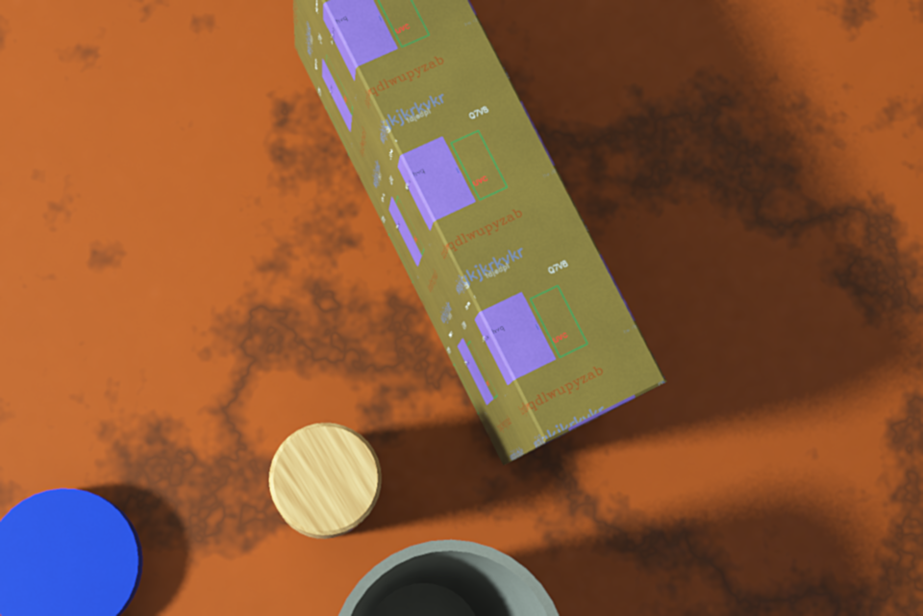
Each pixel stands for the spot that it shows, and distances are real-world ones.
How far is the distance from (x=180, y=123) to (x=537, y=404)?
18.5cm

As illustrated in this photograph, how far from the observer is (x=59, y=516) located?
466 millimetres

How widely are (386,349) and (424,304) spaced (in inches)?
0.82

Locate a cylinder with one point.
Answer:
(325, 479)

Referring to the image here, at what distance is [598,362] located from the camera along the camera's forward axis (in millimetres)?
413

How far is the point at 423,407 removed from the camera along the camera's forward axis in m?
0.498

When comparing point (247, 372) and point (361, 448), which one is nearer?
point (361, 448)

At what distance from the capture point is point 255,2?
1.703 feet

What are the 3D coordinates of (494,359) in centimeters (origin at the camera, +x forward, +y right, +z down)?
(42.2, 1.0, 1.5)

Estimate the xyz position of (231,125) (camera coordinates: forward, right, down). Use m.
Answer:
(0.510, -0.083, -0.066)

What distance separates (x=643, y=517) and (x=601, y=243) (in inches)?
3.95

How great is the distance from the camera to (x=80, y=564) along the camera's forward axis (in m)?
0.464

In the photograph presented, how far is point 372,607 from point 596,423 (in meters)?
0.105

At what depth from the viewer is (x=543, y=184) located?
1.380ft

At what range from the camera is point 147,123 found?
507mm

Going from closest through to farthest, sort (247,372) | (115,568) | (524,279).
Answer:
1. (524,279)
2. (115,568)
3. (247,372)

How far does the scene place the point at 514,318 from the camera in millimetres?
412
